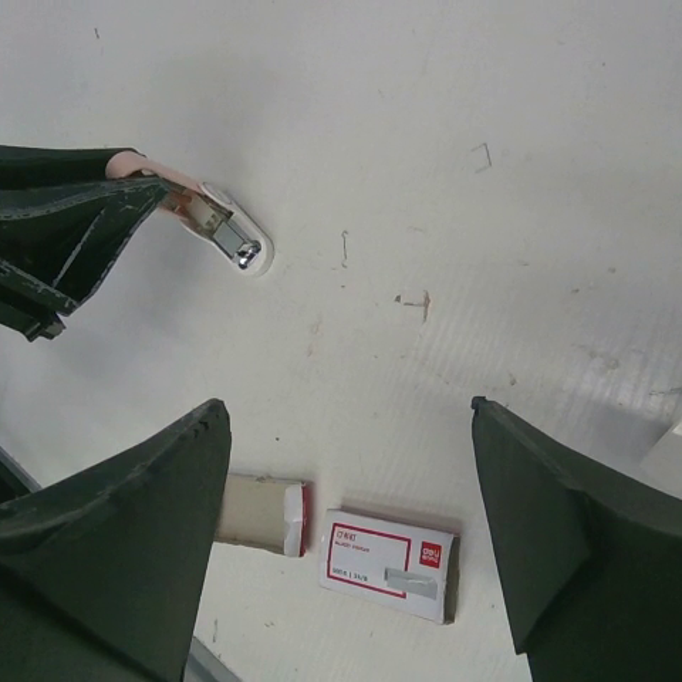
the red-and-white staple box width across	0.04 meters.
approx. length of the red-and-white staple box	0.07 meters.
